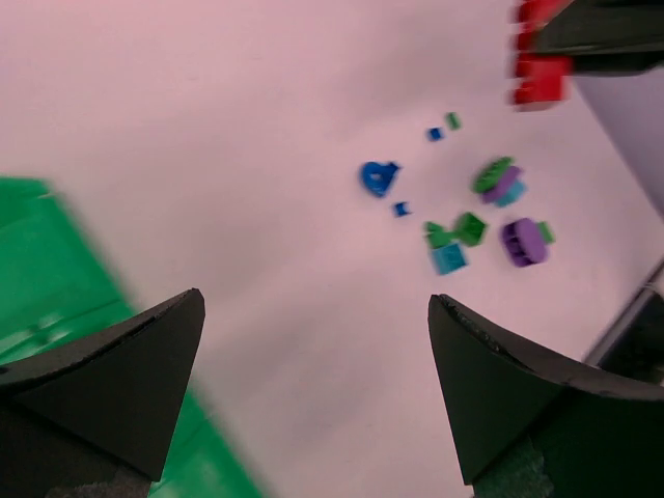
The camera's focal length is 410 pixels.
point (22, 36) distance to camera ... 38 centimetres
point (145, 198) depth ... 39 centimetres
point (324, 324) depth ... 43 centimetres
distance camera to point (127, 457) ... 10 centimetres
